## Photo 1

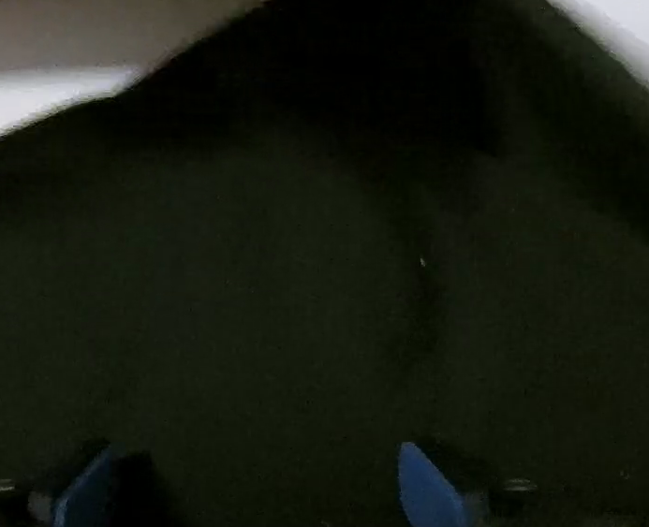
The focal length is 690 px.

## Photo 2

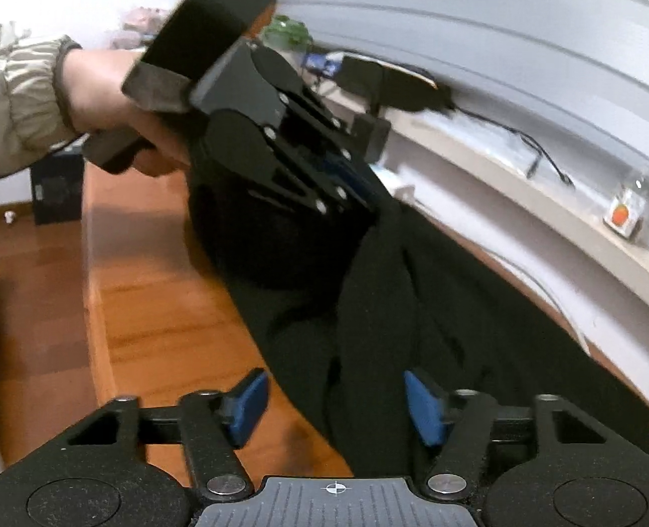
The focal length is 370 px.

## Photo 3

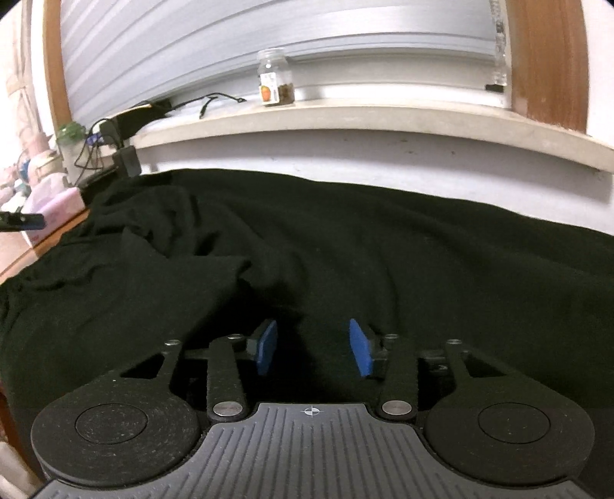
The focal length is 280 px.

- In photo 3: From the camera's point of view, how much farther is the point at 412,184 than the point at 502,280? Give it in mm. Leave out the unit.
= 156
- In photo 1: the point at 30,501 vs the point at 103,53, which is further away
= point at 103,53
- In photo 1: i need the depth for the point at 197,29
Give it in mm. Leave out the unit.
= 294
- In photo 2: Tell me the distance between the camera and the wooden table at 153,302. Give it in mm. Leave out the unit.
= 240
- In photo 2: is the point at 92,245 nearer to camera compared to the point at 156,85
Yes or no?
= No
